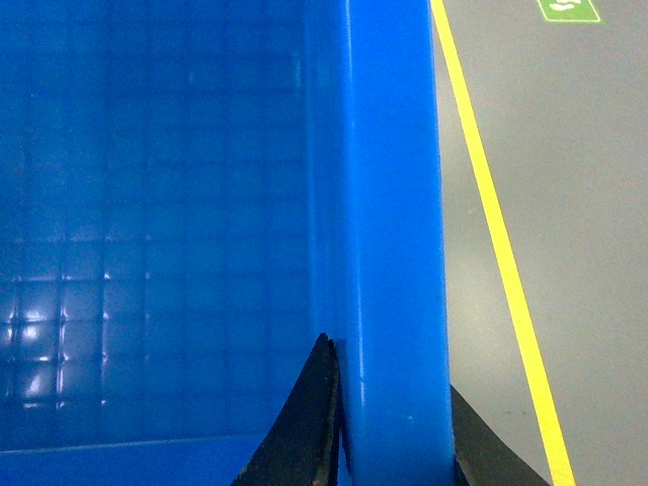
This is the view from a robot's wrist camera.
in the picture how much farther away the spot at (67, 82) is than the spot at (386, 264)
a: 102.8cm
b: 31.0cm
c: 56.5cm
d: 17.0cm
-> d
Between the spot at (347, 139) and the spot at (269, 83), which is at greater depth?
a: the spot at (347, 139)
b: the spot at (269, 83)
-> b
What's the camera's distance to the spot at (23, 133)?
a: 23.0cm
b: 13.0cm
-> a
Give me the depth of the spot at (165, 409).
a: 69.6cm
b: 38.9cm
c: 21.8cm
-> c
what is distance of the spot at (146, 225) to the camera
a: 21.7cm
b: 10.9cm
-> a
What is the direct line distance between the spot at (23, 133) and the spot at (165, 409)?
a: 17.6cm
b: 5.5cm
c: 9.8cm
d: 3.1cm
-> a
